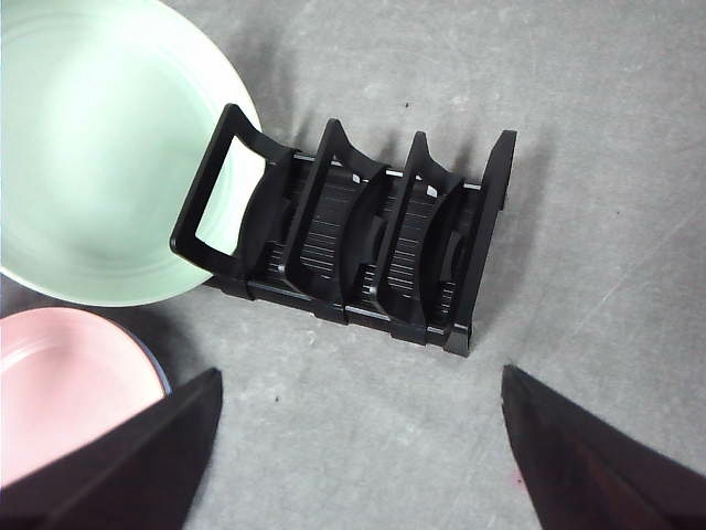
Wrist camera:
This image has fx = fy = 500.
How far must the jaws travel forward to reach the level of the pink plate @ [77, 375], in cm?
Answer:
Still 20.7 cm.
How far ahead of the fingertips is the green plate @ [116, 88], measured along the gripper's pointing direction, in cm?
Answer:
24.4 cm.
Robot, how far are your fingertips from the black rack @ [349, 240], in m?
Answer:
Looks like 0.213 m.
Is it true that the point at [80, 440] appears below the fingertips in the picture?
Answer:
Yes.
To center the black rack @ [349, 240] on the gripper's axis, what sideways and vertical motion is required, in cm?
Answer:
Aligning the claw with the black rack @ [349, 240] in the end effector's frame takes 0.9 cm to the left and 3.3 cm down.
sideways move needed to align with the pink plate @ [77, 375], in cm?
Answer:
My estimate is 20.8 cm to the left.
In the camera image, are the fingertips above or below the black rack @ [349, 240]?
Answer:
The fingertips appear below the black rack @ [349, 240] in the camera image.
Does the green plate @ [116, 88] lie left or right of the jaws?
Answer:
Should be left.
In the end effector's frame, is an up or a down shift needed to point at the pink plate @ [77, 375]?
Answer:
In the gripper frame, the vertical direction toward the pink plate @ [77, 375] is down.
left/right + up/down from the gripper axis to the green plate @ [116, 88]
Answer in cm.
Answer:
It's 16.2 cm to the left and 6.0 cm up in the gripper's frame.
